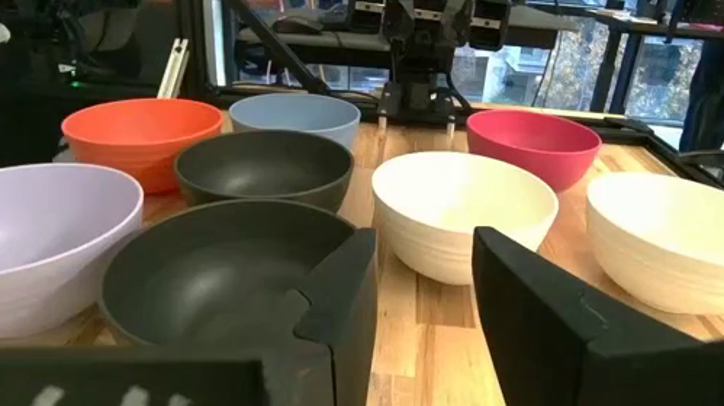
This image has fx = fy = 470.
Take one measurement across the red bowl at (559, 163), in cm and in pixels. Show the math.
Actual span ≈ 14.8 cm
Opposite edges: (473, 114), (588, 167)
Span in the image = √((588 - 473)² + (167 - 114)²) = 127 px
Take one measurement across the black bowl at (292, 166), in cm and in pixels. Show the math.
Actual span ≈ 14.9 cm
Opposite edges: (176, 165), (350, 172)
Span in the image = √((350 - 176)² + (172 - 165)²) = 174 px
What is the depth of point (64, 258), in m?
0.257
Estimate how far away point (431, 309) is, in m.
0.352
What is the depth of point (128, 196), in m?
0.341
